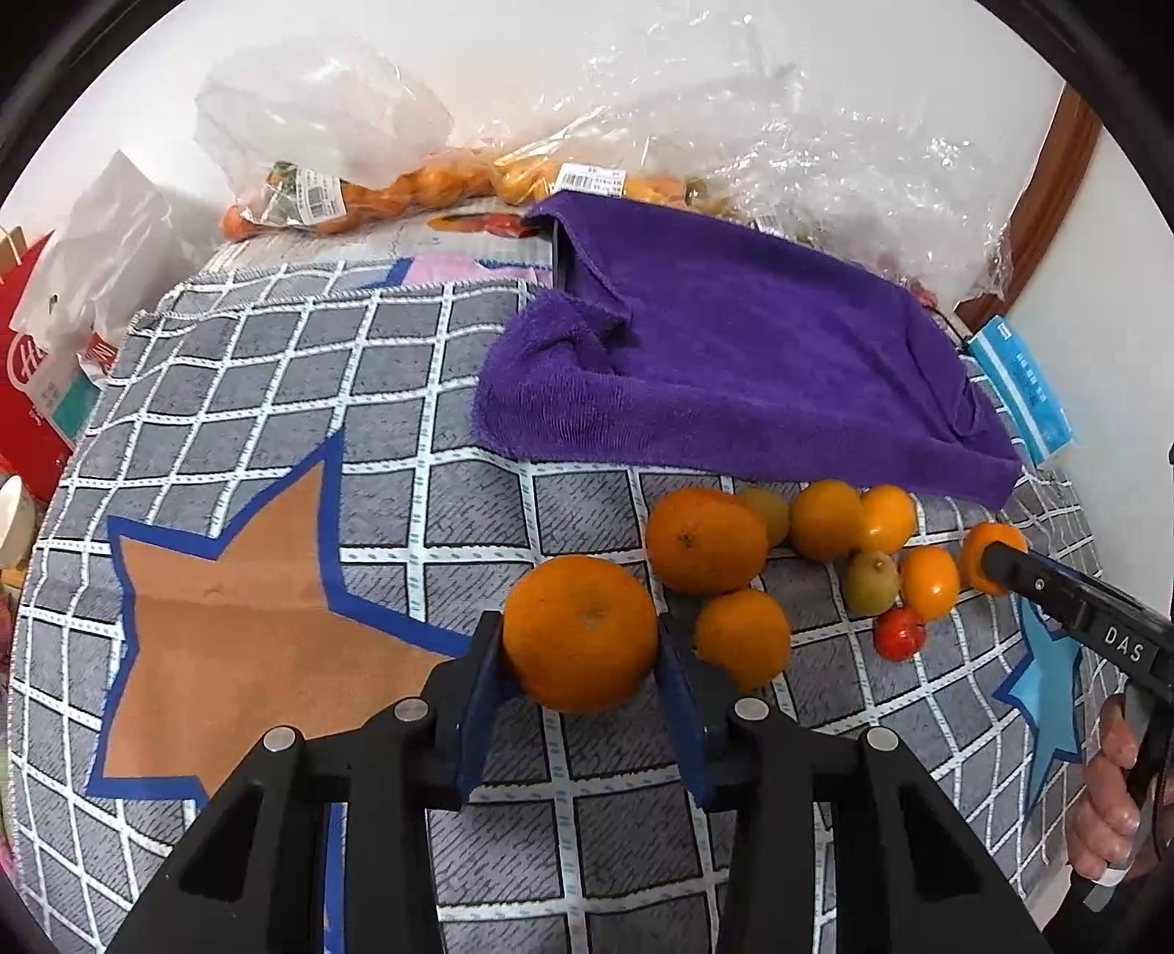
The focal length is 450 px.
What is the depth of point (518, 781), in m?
0.110
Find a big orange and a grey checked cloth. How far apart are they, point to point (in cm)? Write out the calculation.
Big orange: pixel (580, 624), depth ≈ 9.8 cm
Grey checked cloth: pixel (243, 411), depth ≈ 16.5 cm
Offset in the image plane ≈ 17.3 cm
Depth offset = 16.5 − 9.8 = 6.7 cm
Straight-line distance = √(offset in the image plane² + depth offset²) = √(17.3² + 6.7²) = 18.6 cm
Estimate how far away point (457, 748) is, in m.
0.067
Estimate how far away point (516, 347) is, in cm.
15.1
